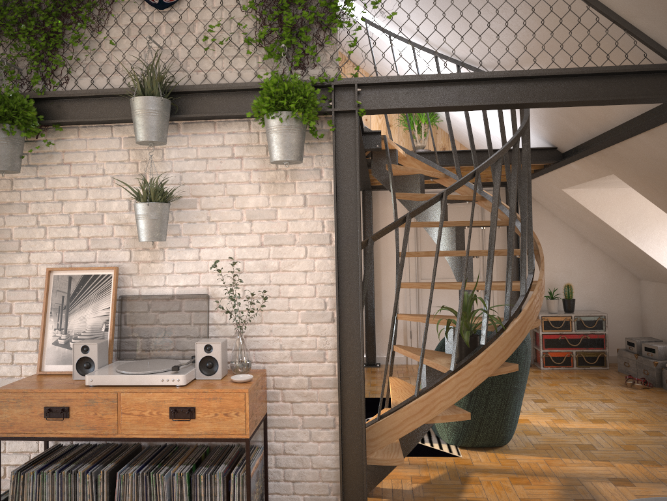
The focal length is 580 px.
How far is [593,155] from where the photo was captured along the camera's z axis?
4.97m

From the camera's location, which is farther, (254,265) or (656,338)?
(656,338)

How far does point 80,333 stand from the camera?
10.4 feet

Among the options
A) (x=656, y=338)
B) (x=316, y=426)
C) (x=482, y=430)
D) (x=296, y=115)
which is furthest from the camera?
(x=656, y=338)

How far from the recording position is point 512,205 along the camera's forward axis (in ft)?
12.0

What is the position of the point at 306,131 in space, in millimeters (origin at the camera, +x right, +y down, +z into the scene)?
(-150, -523, 3202)

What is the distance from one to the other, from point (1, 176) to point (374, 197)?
204 inches

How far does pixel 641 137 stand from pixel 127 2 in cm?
349

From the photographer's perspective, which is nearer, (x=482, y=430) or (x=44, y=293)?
(x=44, y=293)

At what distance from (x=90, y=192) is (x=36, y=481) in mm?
1514

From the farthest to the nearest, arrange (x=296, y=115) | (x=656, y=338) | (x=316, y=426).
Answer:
(x=656, y=338) > (x=316, y=426) > (x=296, y=115)

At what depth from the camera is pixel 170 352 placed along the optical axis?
3.19 meters

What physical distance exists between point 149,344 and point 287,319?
0.78m

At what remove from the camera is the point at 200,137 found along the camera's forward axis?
10.7 ft

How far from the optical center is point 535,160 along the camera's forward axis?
545cm

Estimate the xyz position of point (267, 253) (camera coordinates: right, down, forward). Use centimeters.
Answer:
(-37, 15, 320)

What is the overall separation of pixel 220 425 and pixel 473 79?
2163mm

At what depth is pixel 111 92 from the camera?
10.5 ft

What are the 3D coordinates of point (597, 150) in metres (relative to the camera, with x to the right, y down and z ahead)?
(2.14, -0.61, 4.68)

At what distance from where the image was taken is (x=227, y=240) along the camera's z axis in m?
3.22

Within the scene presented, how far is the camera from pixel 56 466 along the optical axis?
9.42ft

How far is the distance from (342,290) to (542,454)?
2.45 meters

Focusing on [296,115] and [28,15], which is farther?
[28,15]
